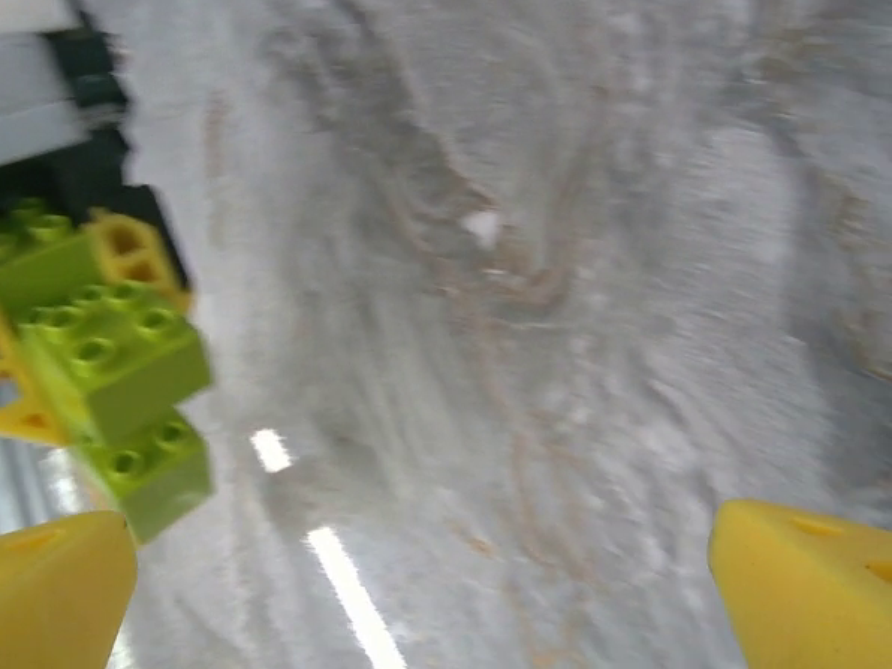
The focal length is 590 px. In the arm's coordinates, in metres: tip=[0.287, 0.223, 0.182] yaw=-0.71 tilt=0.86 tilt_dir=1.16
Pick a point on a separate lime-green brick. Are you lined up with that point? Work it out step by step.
Separate lime-green brick: at (154, 476)
Going straight down, the gripper lands at: (553, 535)
Error right in the image ≈ -0.106 m
Error up in the image ≈ 0.019 m
Image right, in the arm's axes = (cos(yaw), sin(yaw)) = (cos(-0.71), sin(-0.71)) = (0.758, -0.652)
Image up, in the arm's axes = (-sin(yaw), cos(yaw)) = (0.652, 0.758)
Move = error right · image right + error up · image up = -0.106 · (0.758, -0.652) + 0.019 · (0.652, 0.758) = (-0.068, 0.084) m
Target = tip + move = (0.287, 0.223) + (-0.068, 0.084) = (0.219, 0.307) m
Distance to move = √((-0.068)² + 0.084²) = 0.108 m
Lined up (within 0.02 m)? 0.108 ≥ 0.02, so no
